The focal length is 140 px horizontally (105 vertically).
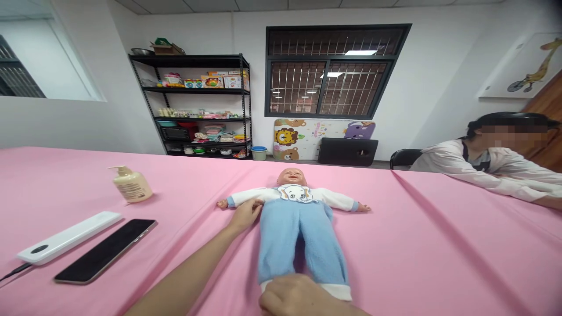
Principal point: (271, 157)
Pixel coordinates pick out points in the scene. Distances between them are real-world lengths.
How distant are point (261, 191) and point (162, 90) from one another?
273.5 centimetres

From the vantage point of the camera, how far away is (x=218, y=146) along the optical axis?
240.8cm

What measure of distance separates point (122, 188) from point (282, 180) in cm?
54.6

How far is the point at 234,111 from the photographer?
2.15 m

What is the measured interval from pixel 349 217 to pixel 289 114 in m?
2.08

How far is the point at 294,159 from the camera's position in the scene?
2.49m

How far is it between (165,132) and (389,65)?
3.49 m

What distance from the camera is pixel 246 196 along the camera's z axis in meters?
0.47

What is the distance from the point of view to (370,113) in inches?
89.73

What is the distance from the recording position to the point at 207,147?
248.9 centimetres

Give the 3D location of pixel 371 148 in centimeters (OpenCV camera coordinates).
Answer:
(176.4, -21.3, 247.5)

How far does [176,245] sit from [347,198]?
1.684ft

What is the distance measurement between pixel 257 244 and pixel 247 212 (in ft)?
0.31

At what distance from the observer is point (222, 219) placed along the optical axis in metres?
0.42

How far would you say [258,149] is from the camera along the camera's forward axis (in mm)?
2321

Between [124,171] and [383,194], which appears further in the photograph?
[383,194]

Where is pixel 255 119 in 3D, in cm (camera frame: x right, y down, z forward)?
(-25.7, -80.4, 224.2)

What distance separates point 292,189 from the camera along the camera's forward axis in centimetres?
46.2

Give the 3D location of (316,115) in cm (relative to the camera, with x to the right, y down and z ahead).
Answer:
(72.5, -89.8, 224.3)
